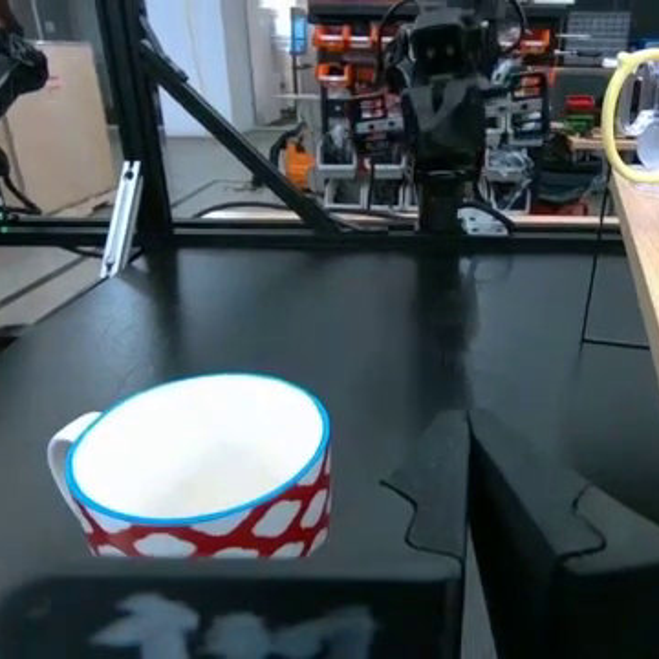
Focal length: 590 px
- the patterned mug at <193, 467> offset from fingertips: 9.3 cm to the left; 7.3 cm down; 9.8 cm forward
